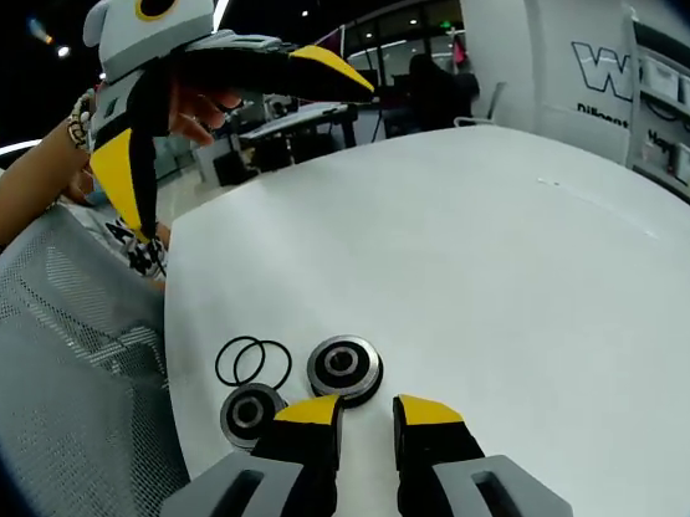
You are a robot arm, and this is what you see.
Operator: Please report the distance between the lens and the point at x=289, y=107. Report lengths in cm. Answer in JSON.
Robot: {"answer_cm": 425.1}
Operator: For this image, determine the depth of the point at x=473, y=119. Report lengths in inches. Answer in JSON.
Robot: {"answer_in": 62.0}
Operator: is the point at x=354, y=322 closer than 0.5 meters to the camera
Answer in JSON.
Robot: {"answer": true}
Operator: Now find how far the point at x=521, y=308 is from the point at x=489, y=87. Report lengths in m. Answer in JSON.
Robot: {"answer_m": 2.394}
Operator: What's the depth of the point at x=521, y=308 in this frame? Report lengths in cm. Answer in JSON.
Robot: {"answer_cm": 16.4}
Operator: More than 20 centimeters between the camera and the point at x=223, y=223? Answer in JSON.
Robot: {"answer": true}
